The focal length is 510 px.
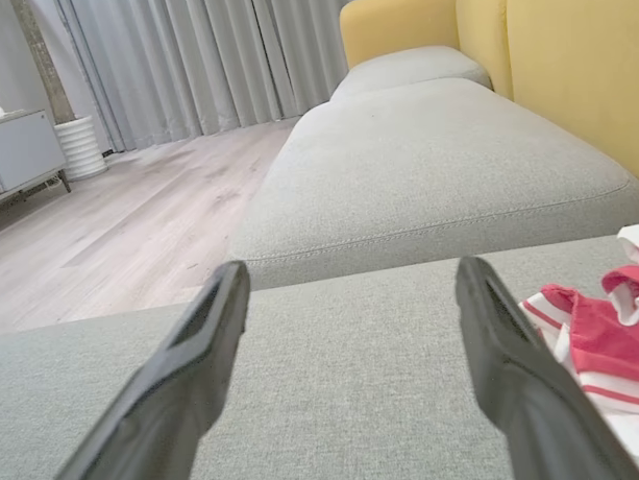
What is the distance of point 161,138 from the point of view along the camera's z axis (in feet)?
13.008

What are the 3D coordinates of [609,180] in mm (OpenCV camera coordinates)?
(353, -73, 605)

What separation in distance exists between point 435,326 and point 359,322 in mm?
55

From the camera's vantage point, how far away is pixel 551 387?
0.241ft

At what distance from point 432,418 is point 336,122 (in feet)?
3.214

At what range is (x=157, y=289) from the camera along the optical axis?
147.2 cm

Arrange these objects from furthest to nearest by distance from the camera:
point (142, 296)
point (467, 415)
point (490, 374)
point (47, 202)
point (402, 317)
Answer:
point (47, 202) > point (142, 296) > point (402, 317) > point (467, 415) > point (490, 374)

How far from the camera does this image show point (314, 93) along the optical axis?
3.693 meters

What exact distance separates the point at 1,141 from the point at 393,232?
261.7 cm

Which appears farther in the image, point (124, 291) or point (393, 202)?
point (124, 291)

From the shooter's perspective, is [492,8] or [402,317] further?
[492,8]

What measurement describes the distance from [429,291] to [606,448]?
1.073 feet

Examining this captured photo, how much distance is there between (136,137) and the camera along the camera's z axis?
157.00 inches

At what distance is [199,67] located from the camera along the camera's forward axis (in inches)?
146.99

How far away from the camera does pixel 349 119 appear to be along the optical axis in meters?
1.149

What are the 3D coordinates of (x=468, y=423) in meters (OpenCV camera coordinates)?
(0.073, 0.090, 0.249)

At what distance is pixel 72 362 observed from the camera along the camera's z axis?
415 mm

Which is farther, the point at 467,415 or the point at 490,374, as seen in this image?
the point at 467,415

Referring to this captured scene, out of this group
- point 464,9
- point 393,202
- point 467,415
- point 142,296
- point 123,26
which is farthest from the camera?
point 123,26

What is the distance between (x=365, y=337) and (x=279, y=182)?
551 millimetres

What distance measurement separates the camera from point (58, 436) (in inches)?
12.61

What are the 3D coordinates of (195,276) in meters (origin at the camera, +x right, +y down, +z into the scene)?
(-0.354, 0.103, 1.495)

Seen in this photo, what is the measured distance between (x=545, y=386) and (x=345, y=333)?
0.922 ft
